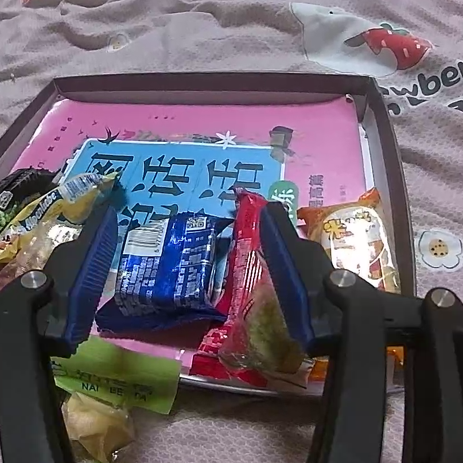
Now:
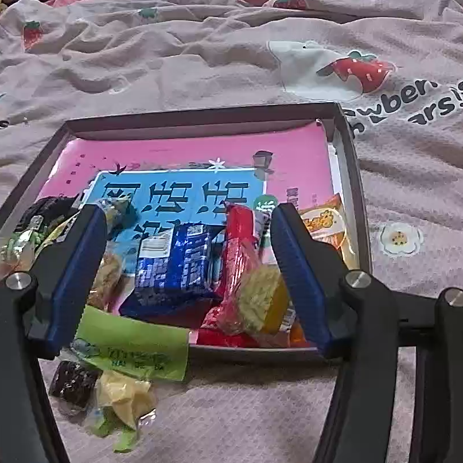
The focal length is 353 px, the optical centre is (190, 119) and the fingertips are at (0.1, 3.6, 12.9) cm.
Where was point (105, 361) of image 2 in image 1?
[73, 383]
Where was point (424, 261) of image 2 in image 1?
out of view
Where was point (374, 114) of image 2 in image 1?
[411, 95]
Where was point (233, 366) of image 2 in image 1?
[232, 399]
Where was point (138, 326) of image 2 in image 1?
[115, 351]
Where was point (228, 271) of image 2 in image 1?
[235, 282]
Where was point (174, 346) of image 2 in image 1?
[160, 375]
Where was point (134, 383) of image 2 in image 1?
[107, 413]
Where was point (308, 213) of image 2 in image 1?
[341, 211]
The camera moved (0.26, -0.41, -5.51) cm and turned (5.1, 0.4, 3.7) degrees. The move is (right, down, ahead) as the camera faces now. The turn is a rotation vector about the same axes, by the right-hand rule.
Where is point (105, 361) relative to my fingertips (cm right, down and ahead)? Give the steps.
In image 1: (73, 383)
Lens distortion: too large to triangulate
Depth ≈ 16.9 cm
Right of the camera ≈ -5.1 cm
Down from the camera ≈ 14.4 cm
Offset = (right, down, depth) - fingertips = (-5.1, 14.4, 16.9) - (0.1, 3.6, 12.9) = (-5.2, 10.8, 4.0) cm
Is that point where the fingertips would close? no
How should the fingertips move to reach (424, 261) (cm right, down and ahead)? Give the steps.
In image 1: out of view, so can't triangulate
Depth ≈ 18.4 cm
Right of the camera ≈ 15.6 cm
Down from the camera ≈ 9.5 cm
Offset = (right, down, depth) - fingertips = (15.6, 9.5, 18.4) - (0.1, 3.6, 12.9) = (15.5, 5.9, 5.5) cm
Is that point where the fingertips would close? no
